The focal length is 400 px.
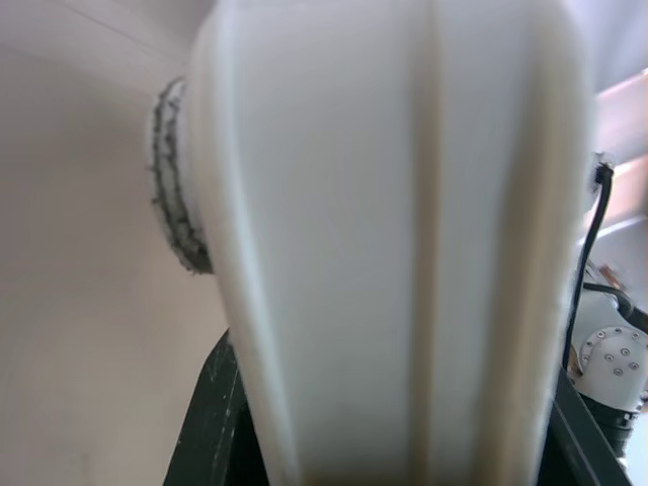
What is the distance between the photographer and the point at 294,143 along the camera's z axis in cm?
5.6

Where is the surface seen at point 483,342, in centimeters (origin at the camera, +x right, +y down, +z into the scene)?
(2.5, 1.5, 6.1)

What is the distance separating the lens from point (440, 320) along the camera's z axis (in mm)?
60

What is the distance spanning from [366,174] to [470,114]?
0.016 meters

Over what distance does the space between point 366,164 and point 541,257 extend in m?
0.029

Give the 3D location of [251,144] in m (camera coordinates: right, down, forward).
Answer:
(-0.010, -0.014, 0.056)

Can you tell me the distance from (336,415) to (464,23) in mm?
58

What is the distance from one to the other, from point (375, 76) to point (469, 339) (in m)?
0.041

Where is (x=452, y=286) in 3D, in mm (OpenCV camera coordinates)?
(19, 6, 60)

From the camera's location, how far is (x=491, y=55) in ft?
0.177

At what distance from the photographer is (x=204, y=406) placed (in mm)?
62

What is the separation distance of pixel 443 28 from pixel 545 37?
0.043ft

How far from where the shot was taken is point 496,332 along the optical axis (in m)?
0.061

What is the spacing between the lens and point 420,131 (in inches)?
2.14

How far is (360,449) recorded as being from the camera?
0.199 feet

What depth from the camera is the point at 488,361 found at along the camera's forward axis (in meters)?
0.062

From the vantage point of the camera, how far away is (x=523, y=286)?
6.0cm
